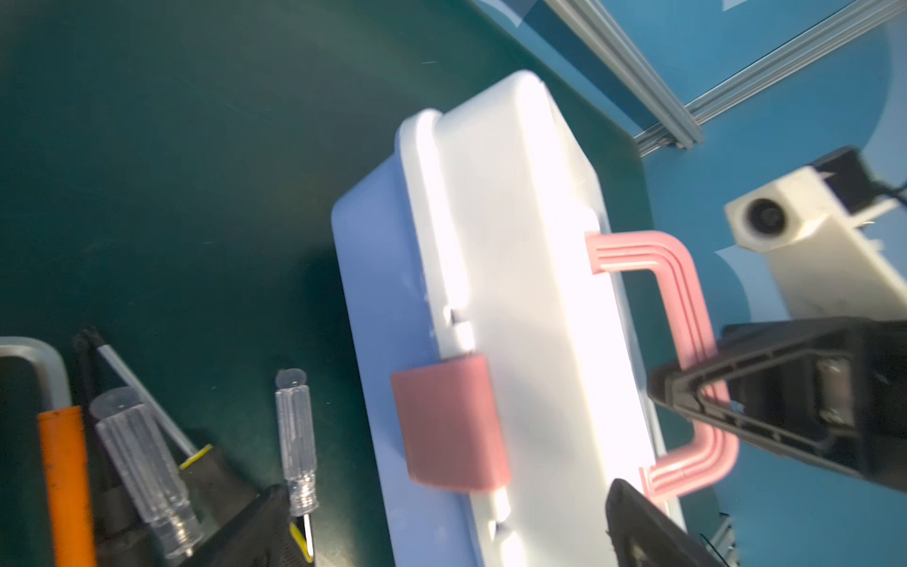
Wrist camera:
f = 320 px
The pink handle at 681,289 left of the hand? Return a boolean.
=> False
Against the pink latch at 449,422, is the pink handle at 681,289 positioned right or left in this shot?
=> right
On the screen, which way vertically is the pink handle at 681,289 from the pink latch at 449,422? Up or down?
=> up
